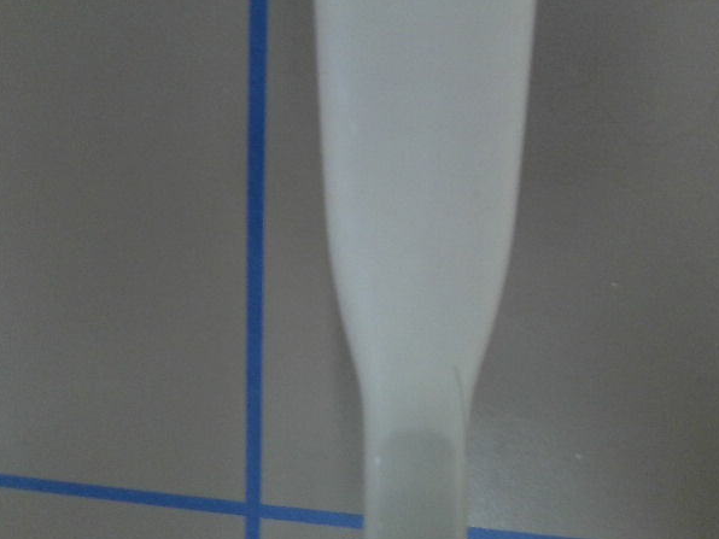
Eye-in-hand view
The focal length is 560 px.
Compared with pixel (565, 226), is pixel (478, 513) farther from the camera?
Yes
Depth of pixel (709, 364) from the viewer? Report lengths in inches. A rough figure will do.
Roughly 12 in from the viewpoint.
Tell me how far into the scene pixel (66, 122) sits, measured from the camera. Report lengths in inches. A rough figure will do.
About 12 in from the camera.
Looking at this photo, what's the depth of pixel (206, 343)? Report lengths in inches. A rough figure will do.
13 in from the camera.
